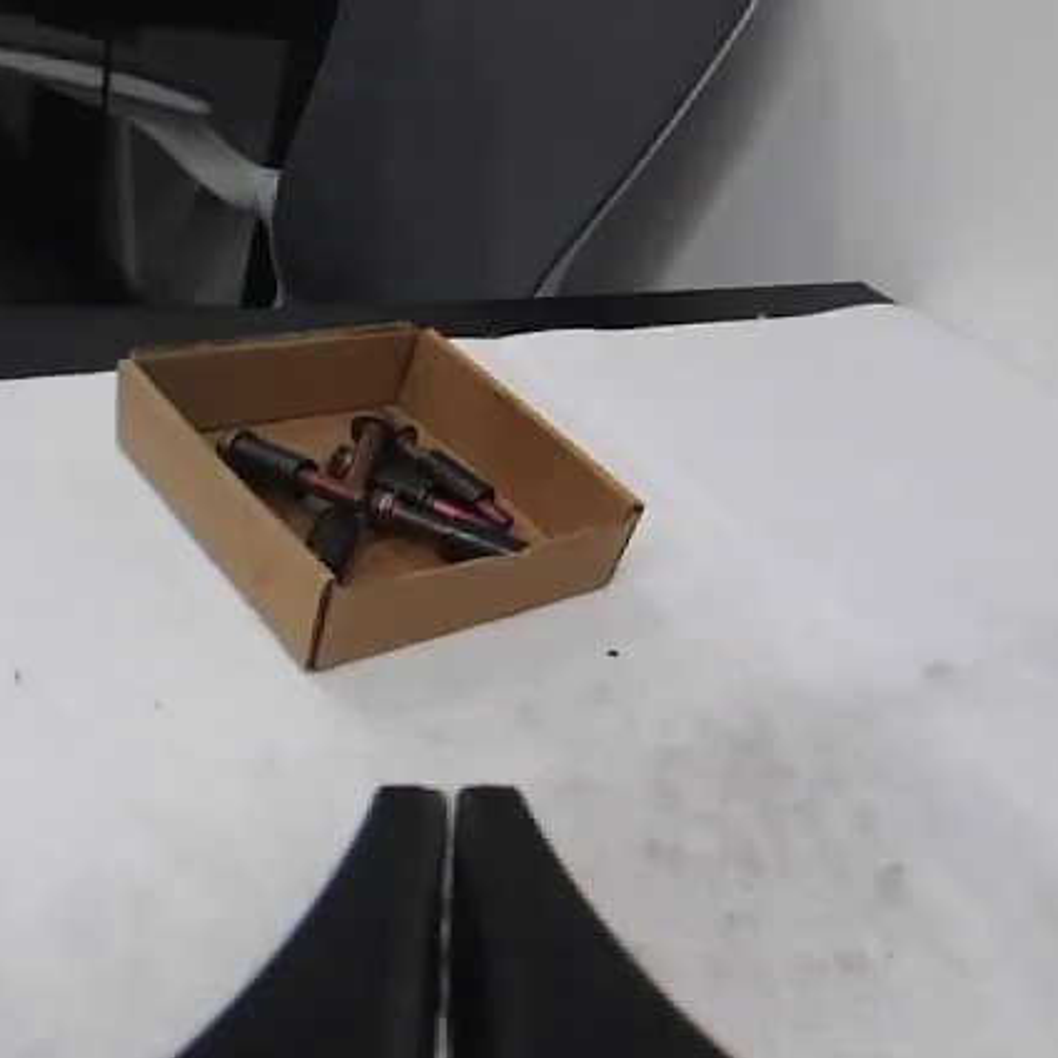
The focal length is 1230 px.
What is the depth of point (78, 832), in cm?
34.1
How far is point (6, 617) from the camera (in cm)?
40.3
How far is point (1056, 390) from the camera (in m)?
0.802
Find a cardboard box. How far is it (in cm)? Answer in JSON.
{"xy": [288, 388], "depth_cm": 53.9}
